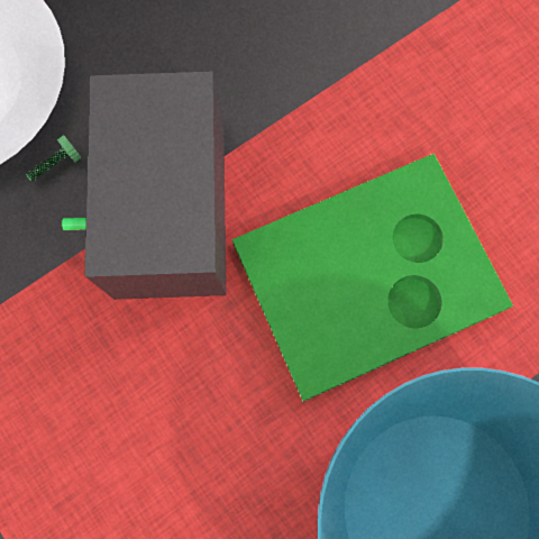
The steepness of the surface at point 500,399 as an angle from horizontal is 81°.
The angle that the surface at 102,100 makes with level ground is 0°.
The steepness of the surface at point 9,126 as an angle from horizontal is 27°.
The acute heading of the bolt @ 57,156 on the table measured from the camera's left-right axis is 39°.
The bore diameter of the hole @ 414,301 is 36 millimeters.
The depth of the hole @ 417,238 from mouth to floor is 10 millimeters.
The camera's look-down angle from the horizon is 77°.
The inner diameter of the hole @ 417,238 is 34 millimeters.
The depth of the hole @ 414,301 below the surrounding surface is 12 millimeters.
